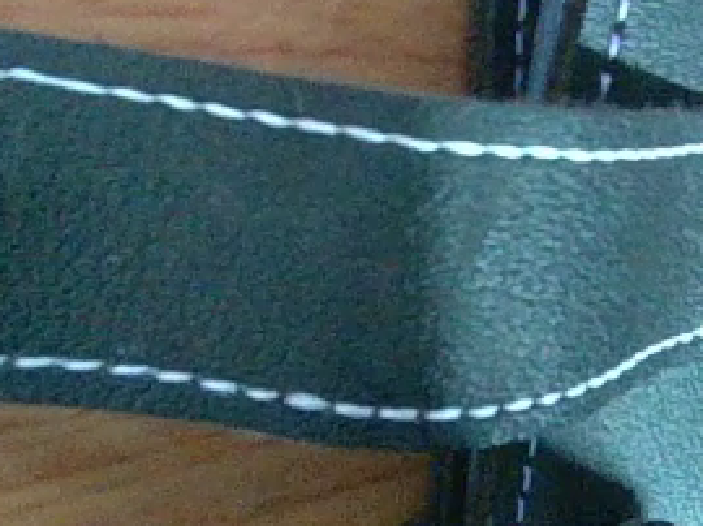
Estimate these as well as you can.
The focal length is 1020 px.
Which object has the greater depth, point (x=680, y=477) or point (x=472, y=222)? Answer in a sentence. The more distant is point (x=680, y=477).
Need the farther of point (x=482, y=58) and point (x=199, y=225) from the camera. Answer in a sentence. Point (x=482, y=58) is further away.
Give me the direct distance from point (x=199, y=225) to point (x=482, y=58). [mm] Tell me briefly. Straight line: 34 millimeters.
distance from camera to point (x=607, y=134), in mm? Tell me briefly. Around 66 millimeters.
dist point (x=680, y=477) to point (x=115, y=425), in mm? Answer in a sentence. That's roughly 49 millimeters.
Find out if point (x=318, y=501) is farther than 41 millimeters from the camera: Yep.
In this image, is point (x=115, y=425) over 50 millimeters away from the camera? Yep.
